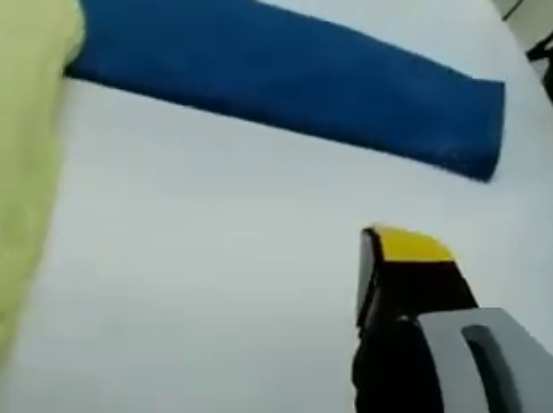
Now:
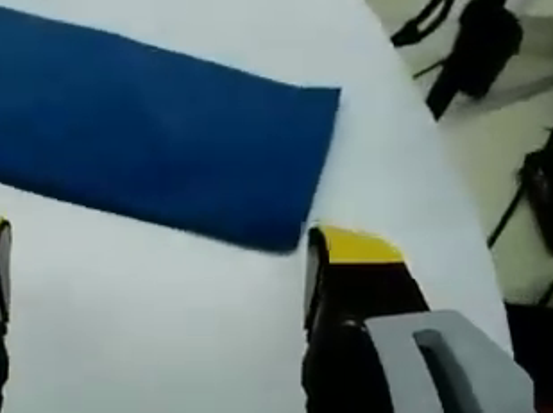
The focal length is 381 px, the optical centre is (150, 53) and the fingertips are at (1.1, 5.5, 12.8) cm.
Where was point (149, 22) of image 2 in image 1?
[338, 13]
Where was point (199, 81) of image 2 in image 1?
[394, 62]
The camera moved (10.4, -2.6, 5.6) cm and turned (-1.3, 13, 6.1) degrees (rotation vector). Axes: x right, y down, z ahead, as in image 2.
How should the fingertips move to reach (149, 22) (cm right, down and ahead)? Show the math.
Same point in image 1: (338, 13)
Lens distortion: too large to triangulate
Depth by eye ≈ 23.6 cm
Right of the camera = (x - centre x) × depth / focal length = (149 - 150) × 23.6 / 381 = -0.1 cm
Down from the camera = (y - centre y) × depth / focal length = (22 - 53) × 23.6 / 381 = -1.9 cm
Offset = (right, down, depth) - fingertips = (-0.1, -1.9, 23.6) - (1.1, 5.5, 12.8) = (-1.2, -7.4, 10.8) cm
Between the fingers? no
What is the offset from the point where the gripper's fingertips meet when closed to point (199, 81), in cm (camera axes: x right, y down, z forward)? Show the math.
Same point in image 1: (394, 62)
Lens distortion: too large to triangulate
Depth by eye ≈ 18.9 cm
Right of the camera = (x - centre x) × depth / focal length = (199 - 150) × 18.9 / 381 = 2.4 cm
Down from the camera = (y - centre y) × depth / focal length = (81 - 53) × 18.9 / 381 = 1.4 cm
Offset = (right, down, depth) - fingertips = (2.4, 1.4, 18.9) - (1.1, 5.5, 12.8) = (1.3, -4.1, 6.1) cm
Between the fingers? no
